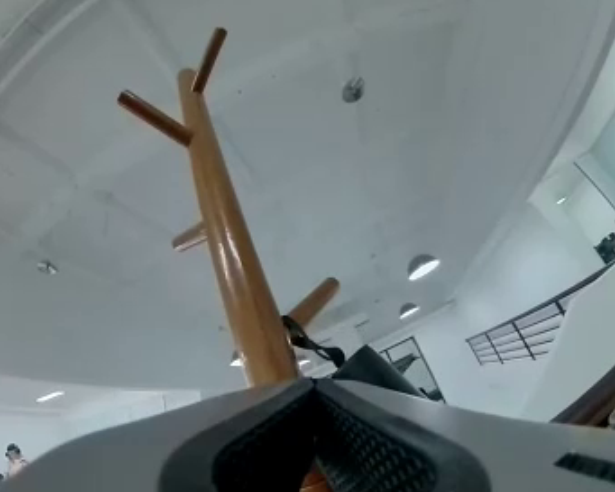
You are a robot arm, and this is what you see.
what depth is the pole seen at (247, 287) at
It's roughly 0.18 m from the lens.
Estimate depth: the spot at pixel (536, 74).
Estimated at 1.92 m.
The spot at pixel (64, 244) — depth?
The camera is 2.61 m from the spot at pixel (64, 244).
